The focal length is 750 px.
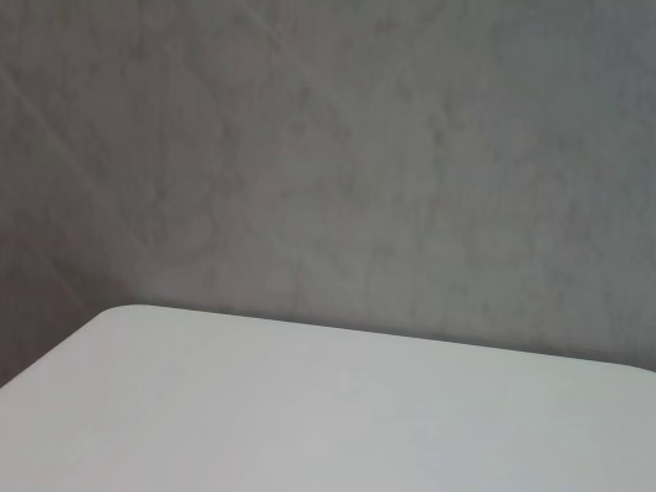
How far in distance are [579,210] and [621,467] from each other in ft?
0.603

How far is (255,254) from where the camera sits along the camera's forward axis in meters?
0.579

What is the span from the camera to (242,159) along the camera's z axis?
0.560 m

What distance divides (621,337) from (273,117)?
29.9 centimetres

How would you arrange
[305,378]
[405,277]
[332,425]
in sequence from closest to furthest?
[332,425] < [305,378] < [405,277]

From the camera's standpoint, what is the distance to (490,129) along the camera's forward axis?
0.527 meters

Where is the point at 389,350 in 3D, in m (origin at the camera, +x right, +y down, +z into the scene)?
(0.045, 0.076, 0.550)

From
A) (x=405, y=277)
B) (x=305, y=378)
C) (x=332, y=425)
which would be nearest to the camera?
(x=332, y=425)

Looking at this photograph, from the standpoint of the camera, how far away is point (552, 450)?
1.436 ft

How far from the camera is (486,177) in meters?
0.536

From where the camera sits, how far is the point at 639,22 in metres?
0.496

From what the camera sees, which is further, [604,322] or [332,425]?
[604,322]

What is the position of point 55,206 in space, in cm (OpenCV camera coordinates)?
(-21.1, -3.1, 59.4)

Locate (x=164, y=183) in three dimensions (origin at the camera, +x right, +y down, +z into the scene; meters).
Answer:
(-0.124, -0.048, 0.575)

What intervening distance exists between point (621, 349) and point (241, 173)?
30.7cm

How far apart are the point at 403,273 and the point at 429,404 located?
0.116m

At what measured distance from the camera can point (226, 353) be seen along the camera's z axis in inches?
21.12

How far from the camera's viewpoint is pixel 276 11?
52.9cm

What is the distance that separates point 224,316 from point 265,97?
174 millimetres

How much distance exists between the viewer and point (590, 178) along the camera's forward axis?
0.525 m

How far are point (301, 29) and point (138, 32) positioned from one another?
0.119m

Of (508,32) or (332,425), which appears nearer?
(332,425)
